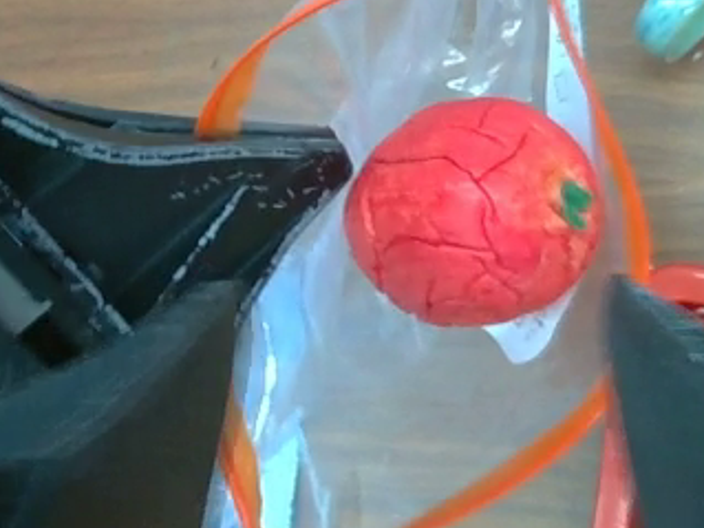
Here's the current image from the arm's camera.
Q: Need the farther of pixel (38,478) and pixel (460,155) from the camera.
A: pixel (460,155)
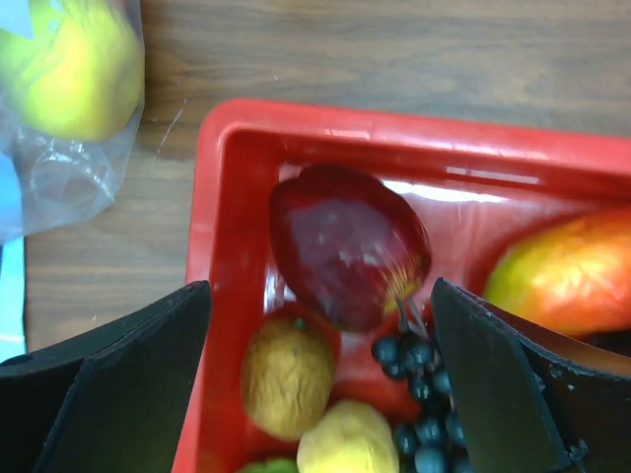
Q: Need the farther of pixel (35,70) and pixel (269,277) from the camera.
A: pixel (269,277)
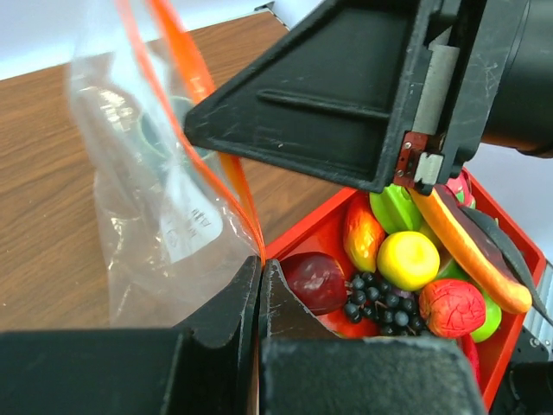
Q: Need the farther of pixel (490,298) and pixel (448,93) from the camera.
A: pixel (490,298)
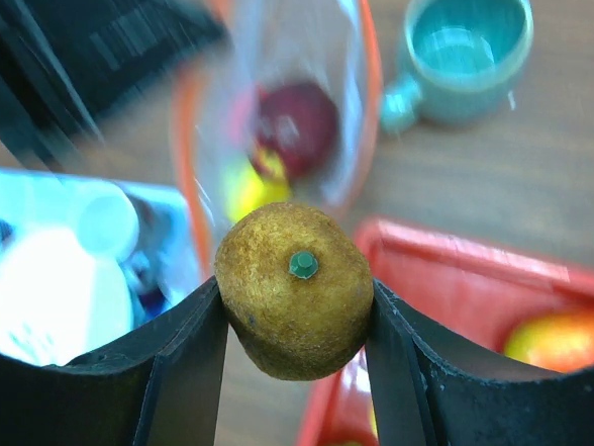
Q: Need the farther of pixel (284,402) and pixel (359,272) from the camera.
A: pixel (284,402)
